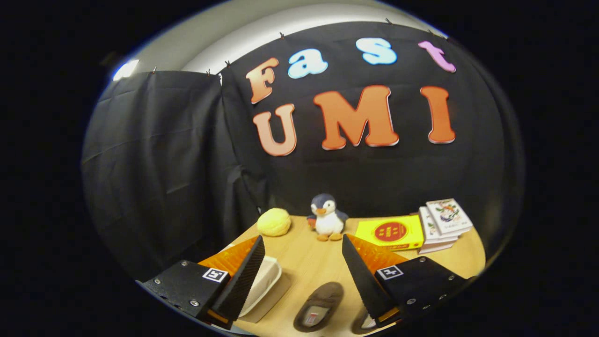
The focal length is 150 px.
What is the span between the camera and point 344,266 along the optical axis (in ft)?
1.38

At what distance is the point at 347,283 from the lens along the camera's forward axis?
1.116 feet

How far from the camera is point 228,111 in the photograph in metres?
1.01

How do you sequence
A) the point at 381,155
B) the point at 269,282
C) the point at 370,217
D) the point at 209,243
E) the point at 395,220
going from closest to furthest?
the point at 269,282
the point at 395,220
the point at 381,155
the point at 370,217
the point at 209,243

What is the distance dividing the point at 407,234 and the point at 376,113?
570 mm

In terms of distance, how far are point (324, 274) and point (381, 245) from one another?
0.22 m

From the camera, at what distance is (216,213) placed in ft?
3.21

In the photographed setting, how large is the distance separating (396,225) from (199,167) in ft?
3.82

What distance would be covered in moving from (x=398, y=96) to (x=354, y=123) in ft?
0.86

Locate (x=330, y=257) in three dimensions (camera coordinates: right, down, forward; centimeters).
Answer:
(9.6, 34.7, 48.3)

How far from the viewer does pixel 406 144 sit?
1.798 ft

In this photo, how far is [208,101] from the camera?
0.93 m

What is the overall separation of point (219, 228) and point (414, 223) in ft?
3.97

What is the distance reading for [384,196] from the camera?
66.6 centimetres

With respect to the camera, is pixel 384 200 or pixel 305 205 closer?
pixel 384 200

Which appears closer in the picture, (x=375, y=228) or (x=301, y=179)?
(x=375, y=228)

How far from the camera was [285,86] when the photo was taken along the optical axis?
0.73 meters

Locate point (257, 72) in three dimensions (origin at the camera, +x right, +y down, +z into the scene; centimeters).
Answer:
(-31.7, -79.7, 78.2)

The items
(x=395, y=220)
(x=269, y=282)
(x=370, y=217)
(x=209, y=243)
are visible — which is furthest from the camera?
(x=209, y=243)

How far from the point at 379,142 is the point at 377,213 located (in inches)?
16.26

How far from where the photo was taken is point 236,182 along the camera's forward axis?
41.40 inches

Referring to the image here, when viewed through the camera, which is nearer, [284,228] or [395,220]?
[395,220]

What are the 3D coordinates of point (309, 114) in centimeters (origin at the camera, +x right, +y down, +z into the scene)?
(2.8, -35.1, 72.4)
